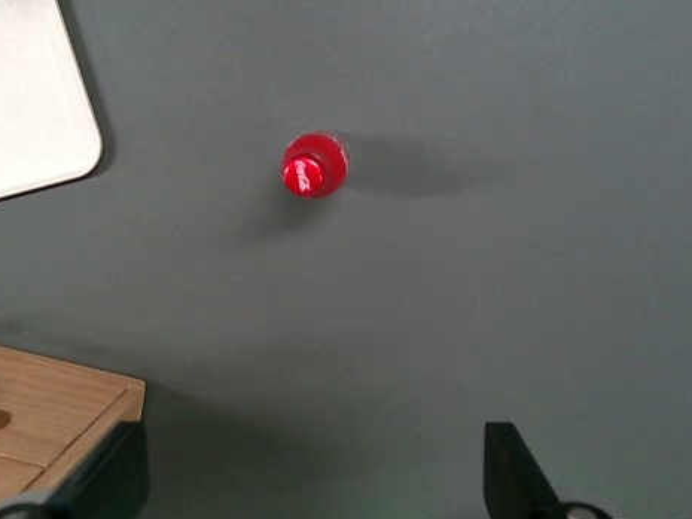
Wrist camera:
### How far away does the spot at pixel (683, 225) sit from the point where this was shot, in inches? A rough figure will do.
22

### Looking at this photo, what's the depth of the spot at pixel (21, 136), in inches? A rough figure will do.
23

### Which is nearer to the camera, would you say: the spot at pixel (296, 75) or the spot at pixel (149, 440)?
spot at pixel (296, 75)

